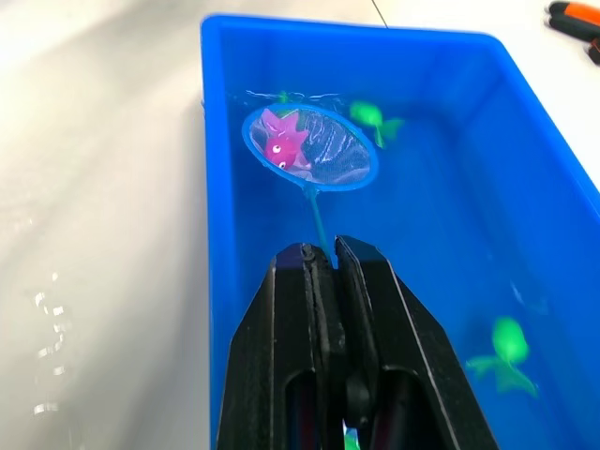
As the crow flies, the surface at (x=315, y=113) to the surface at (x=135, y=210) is 12.1 cm.
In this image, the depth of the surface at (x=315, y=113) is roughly 20.3 cm.
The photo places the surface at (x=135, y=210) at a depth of 22.0 cm.
